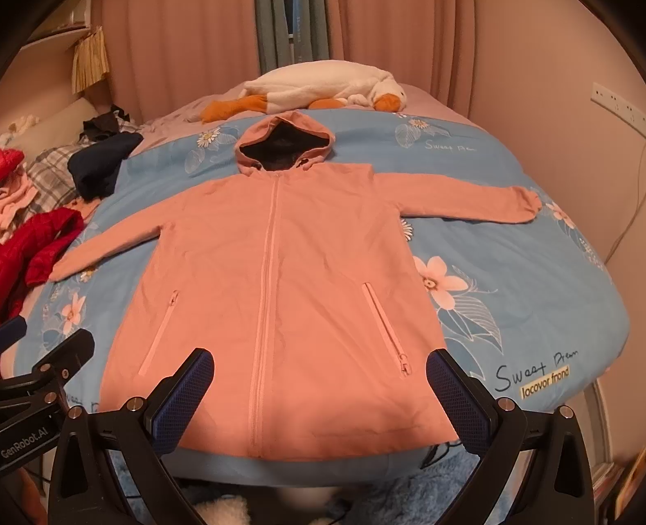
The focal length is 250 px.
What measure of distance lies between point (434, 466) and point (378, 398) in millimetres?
87

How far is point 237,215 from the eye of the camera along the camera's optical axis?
1.177 ft

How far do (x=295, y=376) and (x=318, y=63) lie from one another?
0.857 metres

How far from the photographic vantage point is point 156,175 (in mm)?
539

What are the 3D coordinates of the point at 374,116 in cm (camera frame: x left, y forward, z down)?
(-13.1, 55.6, -37.5)

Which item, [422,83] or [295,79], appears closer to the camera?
[295,79]

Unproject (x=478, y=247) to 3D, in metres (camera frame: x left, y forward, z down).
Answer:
(-0.218, 0.301, -0.023)

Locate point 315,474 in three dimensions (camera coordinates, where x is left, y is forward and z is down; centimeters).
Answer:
(0.6, 14.6, 16.7)

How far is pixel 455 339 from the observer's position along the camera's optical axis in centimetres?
21.3

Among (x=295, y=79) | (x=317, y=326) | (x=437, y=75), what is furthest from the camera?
(x=437, y=75)

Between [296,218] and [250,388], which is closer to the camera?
[250,388]

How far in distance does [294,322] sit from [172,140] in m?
0.653

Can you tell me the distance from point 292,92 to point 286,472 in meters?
0.808

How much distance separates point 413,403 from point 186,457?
0.199 metres

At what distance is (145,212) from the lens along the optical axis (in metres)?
0.393

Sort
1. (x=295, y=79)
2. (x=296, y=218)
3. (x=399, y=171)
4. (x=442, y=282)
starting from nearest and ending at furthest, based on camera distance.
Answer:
1. (x=442, y=282)
2. (x=296, y=218)
3. (x=399, y=171)
4. (x=295, y=79)

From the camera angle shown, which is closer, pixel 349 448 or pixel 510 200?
pixel 349 448

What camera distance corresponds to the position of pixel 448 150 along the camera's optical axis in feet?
1.753

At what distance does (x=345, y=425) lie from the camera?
6.43 inches

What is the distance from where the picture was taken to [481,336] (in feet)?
0.688

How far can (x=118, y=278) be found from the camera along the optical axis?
0.964 feet

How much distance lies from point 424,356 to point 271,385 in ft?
0.445

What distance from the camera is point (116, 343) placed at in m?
0.212
